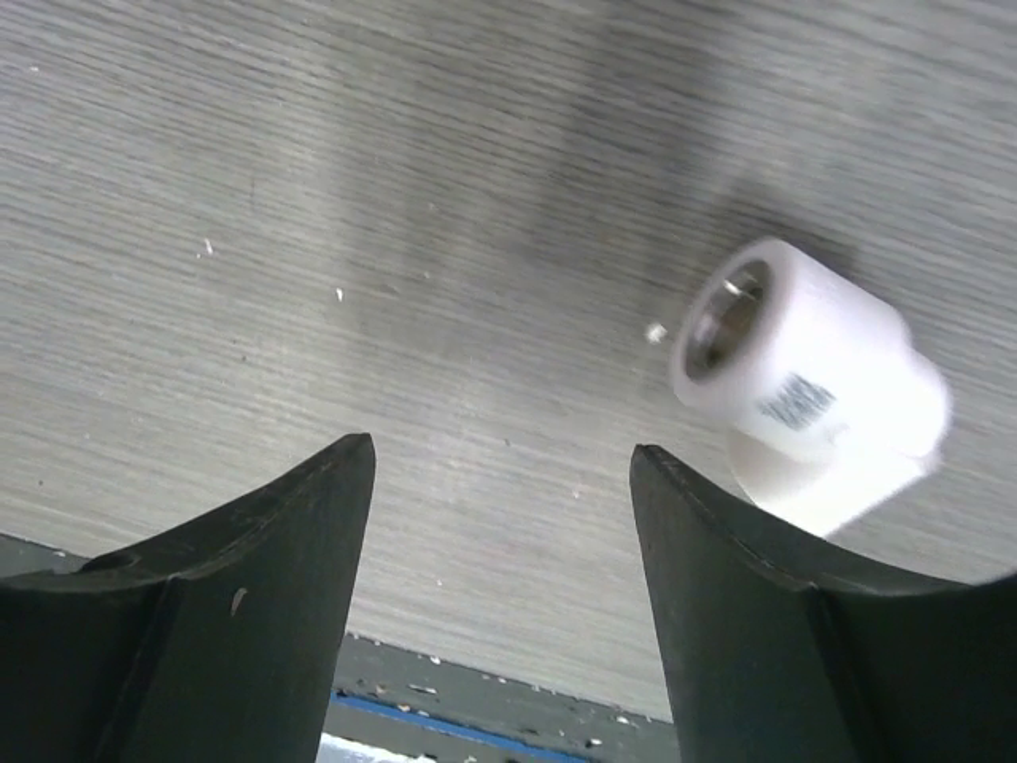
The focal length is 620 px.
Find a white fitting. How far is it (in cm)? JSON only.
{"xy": [800, 361], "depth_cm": 11.1}
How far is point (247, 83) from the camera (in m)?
0.129
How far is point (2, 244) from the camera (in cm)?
16.3
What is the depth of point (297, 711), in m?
0.101
